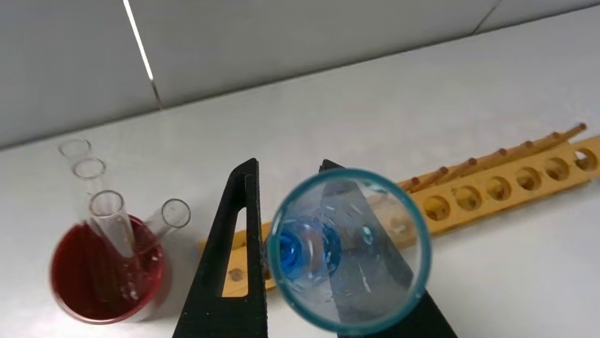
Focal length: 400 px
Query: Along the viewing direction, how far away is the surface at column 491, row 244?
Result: Somewhere near 0.426 m.
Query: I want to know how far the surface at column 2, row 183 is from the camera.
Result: Around 0.373 m.
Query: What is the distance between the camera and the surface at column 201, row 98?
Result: Maybe 0.445 m.
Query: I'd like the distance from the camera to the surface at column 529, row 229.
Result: About 0.439 m from the camera.
